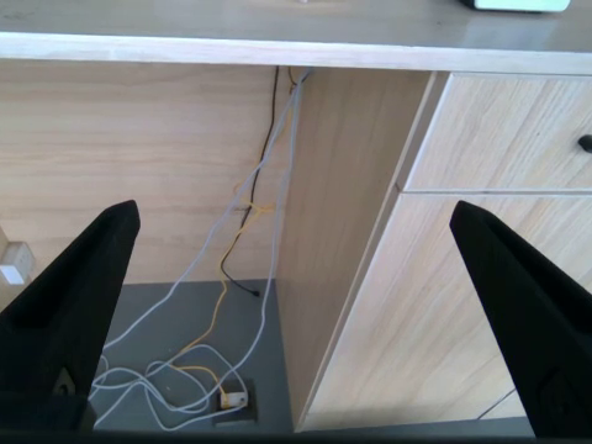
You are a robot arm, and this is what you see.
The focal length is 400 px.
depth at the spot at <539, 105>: 39.2 cm
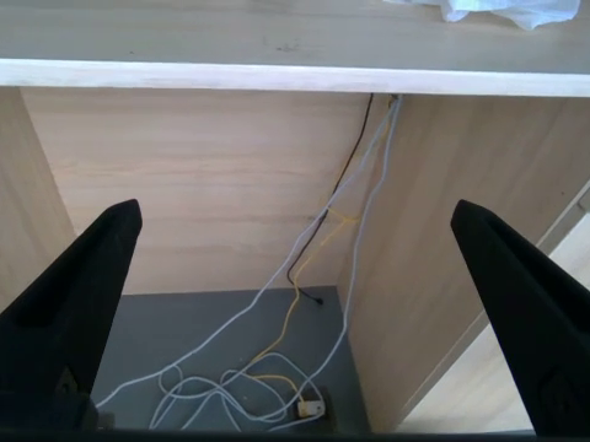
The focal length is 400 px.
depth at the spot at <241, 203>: 102.3 cm
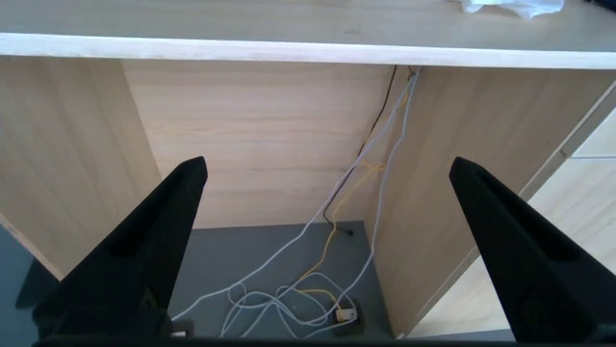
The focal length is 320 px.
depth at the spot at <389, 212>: 106.0 cm
